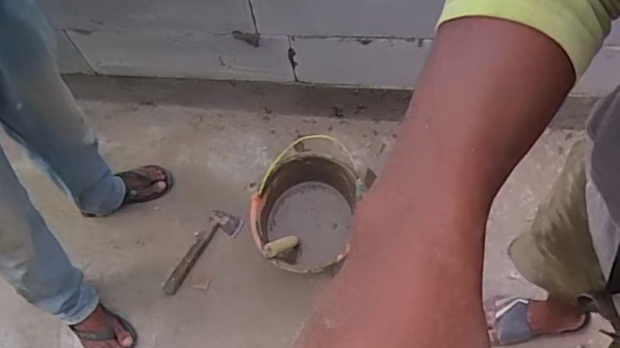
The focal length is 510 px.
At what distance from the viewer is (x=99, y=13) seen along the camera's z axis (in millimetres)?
1317

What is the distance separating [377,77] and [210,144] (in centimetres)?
57.9

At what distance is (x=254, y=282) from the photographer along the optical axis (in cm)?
144.0

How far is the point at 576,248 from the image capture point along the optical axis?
68.2cm

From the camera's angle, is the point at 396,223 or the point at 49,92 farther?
the point at 49,92

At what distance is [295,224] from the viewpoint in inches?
55.10

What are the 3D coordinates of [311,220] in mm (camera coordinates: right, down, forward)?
(5, 128, 1402)

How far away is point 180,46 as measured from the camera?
1.40m

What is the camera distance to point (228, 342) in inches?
54.29

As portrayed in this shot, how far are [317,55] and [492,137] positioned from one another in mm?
1186

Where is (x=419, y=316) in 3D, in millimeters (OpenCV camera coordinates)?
(42, 55, 198)

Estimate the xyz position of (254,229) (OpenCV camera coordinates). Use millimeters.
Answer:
(-137, 137, 1261)

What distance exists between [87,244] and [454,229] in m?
1.41

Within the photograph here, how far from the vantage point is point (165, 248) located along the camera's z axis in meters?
1.48

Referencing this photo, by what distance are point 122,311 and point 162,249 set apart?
0.20m

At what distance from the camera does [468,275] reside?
21.1cm

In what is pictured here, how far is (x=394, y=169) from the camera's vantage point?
10.03 inches

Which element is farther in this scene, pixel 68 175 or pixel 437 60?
pixel 68 175

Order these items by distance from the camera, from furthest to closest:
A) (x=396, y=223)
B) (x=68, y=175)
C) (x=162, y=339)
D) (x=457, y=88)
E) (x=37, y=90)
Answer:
(x=162, y=339)
(x=68, y=175)
(x=37, y=90)
(x=457, y=88)
(x=396, y=223)

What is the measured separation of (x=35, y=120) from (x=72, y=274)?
0.43 meters

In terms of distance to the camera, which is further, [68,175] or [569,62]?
[68,175]

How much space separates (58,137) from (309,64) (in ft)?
2.18

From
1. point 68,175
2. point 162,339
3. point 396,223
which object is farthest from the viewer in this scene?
point 162,339
